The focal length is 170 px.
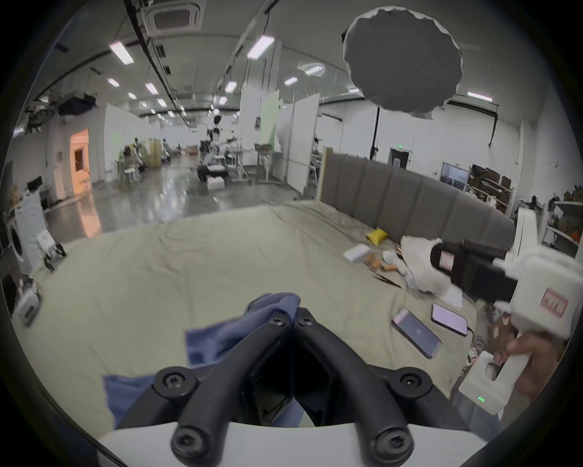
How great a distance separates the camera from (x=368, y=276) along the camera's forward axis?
497mm

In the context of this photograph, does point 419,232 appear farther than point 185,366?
Yes

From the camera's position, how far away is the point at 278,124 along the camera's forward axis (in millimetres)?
3412

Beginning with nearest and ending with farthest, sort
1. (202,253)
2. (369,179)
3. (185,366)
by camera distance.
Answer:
(185,366)
(202,253)
(369,179)

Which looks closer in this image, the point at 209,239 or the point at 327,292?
the point at 327,292

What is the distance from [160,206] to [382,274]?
113.34 inches

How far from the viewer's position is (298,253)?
0.571 meters

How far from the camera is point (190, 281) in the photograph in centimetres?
39.7

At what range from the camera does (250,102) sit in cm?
440.9

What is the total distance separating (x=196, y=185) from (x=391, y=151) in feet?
27.465

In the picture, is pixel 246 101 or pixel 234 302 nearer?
pixel 234 302

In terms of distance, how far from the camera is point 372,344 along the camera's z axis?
295 millimetres

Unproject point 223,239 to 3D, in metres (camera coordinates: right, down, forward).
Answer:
(-0.251, 0.019, 0.603)

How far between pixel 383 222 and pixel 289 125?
10.138 ft

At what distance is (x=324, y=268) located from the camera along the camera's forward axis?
518mm

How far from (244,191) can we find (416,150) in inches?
297.04

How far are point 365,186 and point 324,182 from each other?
317mm

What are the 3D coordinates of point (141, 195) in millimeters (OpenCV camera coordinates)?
(-3029, -768, 2542)

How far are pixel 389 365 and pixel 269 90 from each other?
6.592 meters

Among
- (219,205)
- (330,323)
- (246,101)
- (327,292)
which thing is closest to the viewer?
(330,323)

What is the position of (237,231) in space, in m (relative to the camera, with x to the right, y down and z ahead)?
(-0.215, -0.009, 0.665)

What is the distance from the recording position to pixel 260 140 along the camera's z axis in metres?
3.764

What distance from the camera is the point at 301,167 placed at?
2.792 metres
